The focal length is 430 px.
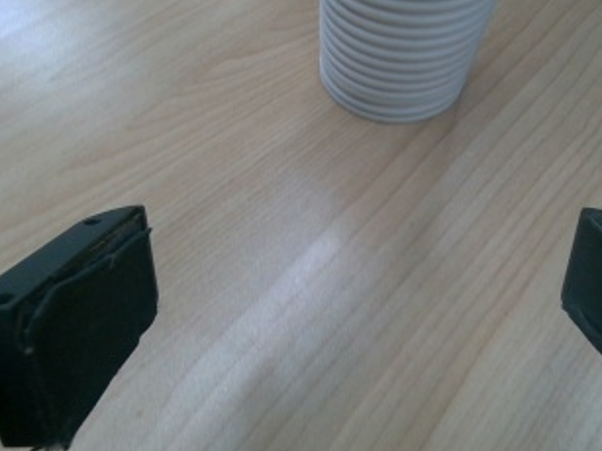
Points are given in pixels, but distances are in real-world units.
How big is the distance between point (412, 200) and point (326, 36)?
8.0 cm

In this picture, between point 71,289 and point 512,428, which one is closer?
point 71,289

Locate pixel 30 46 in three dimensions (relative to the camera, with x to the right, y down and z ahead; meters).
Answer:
(-0.142, -0.094, 0.234)

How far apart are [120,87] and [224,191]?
8.4 cm

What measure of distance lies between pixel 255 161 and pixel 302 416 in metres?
0.106

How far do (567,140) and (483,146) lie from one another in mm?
40

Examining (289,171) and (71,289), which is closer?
(71,289)

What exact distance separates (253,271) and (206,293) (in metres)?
0.019

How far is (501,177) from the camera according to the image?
0.179 metres

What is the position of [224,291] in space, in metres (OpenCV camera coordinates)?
(-0.028, 0.025, 0.163)

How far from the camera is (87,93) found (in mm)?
216

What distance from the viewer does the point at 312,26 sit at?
0.761ft

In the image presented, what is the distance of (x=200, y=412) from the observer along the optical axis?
0.144 m

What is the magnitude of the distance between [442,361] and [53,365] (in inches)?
4.79

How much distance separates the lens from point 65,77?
0.222 meters

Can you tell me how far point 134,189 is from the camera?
0.187 m

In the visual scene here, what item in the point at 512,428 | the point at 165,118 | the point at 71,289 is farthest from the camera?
the point at 165,118

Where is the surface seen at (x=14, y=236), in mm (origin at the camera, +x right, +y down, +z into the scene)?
(-115, 4, 180)

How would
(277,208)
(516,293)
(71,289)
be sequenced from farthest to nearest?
(277,208)
(516,293)
(71,289)

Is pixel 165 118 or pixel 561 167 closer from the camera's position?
pixel 561 167

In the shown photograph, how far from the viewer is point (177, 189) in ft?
0.610

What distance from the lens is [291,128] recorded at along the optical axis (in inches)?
7.82

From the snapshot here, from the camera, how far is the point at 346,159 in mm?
189
